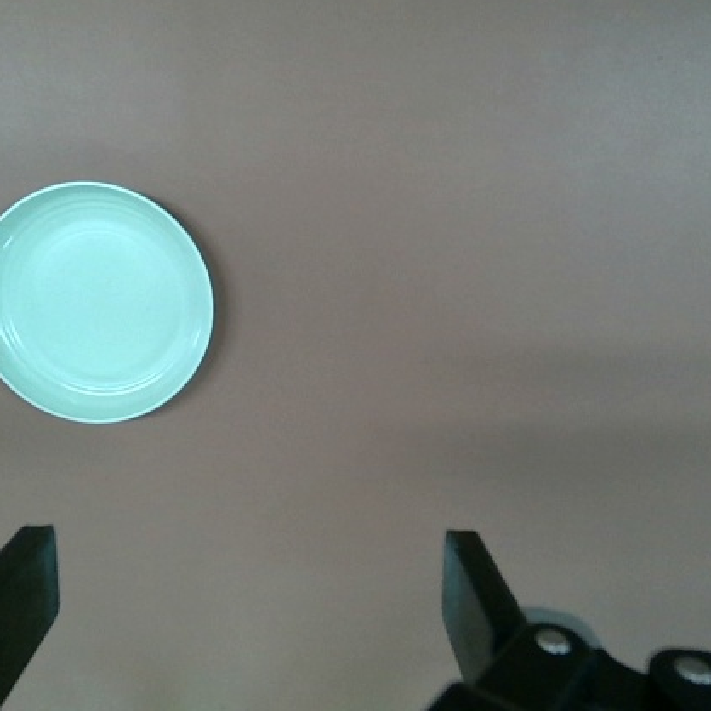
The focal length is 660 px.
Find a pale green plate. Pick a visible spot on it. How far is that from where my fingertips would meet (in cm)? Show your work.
Where the fingertips would meet: at (257, 545), depth ≈ 16.4 cm
Pale green plate: at (89, 281), depth ≈ 54.9 cm
Ahead = object depth - fingertip depth = 54.9 - 16.4 = 38.5 cm
Right of the fingertips ≈ -16.5 cm
Down from the fingertips ≈ -8.0 cm
Straight-line distance = √(ahead² + right² + down²) = √(38.5² + (-16.5)² + (-8.0)²) = 42.6 cm
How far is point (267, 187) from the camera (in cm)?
54.0
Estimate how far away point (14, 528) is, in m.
0.594
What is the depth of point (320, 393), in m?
0.568
